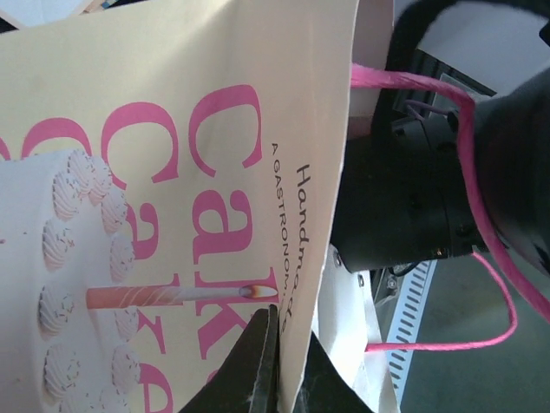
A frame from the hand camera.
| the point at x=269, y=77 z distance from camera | 11.5 centimetres |
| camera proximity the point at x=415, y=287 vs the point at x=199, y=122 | the point at x=199, y=122 |
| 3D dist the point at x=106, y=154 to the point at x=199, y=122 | 4.6 centimetres |
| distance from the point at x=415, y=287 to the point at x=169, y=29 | 43.5 centimetres |
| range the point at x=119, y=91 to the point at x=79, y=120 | 2.3 centimetres |
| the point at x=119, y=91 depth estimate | 14.9 centimetres |
